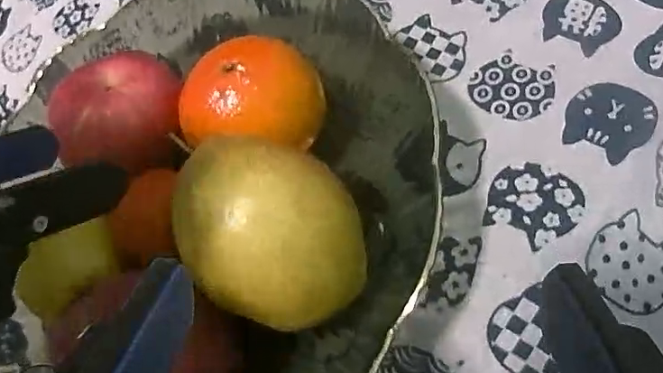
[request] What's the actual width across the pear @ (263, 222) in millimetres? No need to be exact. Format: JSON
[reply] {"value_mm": 75}
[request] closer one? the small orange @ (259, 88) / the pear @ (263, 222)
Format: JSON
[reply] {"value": "pear"}
